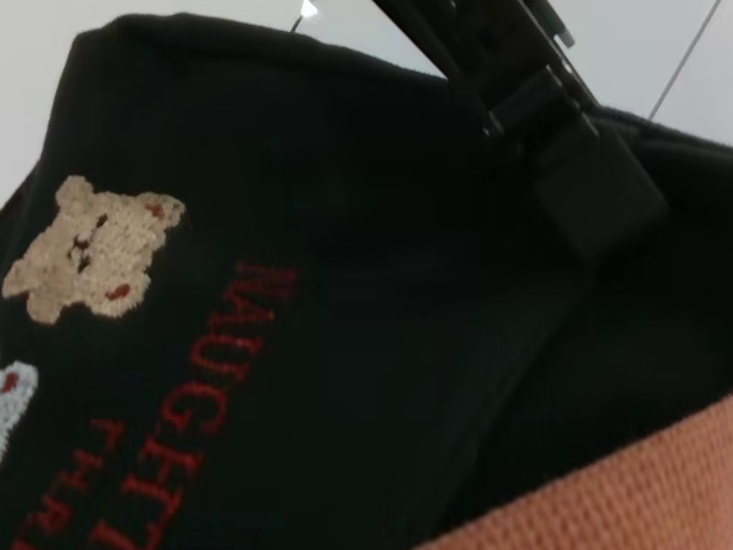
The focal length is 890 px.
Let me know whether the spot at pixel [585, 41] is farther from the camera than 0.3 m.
yes
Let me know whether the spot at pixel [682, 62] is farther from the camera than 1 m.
no
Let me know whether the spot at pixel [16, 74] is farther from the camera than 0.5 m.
yes
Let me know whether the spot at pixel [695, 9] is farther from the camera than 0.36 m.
yes
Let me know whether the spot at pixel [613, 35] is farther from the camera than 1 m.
no
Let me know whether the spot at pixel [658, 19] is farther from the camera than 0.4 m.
yes
